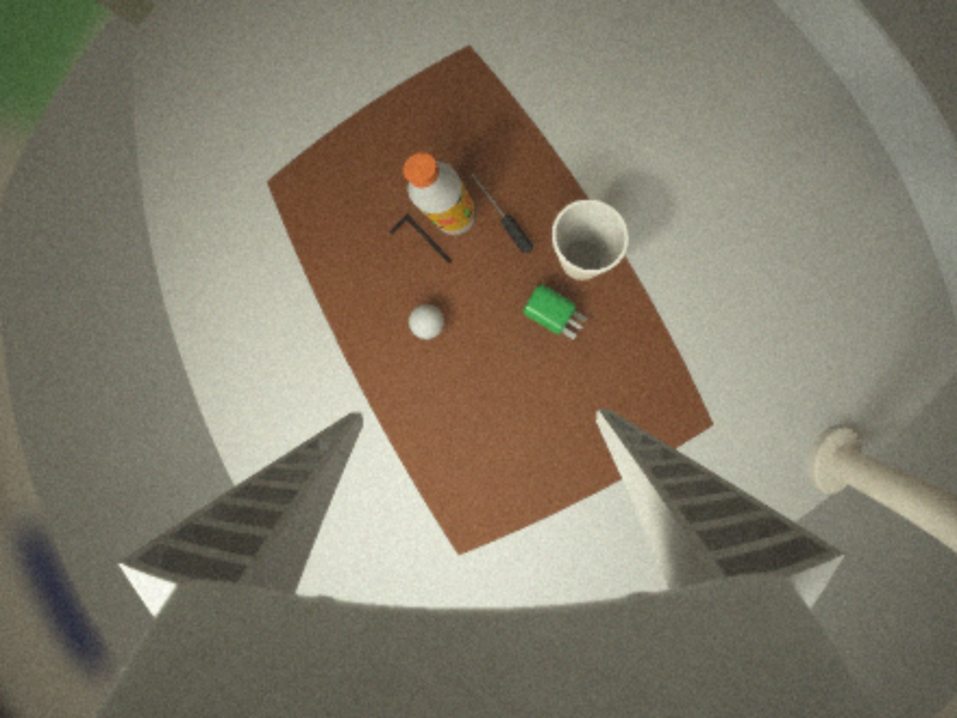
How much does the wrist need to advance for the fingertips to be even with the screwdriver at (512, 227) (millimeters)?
363 mm.
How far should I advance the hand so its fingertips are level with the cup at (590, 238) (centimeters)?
34.1 cm.
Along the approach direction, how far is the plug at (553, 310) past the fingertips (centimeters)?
30.7 cm.
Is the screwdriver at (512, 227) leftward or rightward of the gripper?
Right.
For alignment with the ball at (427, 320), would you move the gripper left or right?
Left.
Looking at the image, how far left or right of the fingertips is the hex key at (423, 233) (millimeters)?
66 mm left.
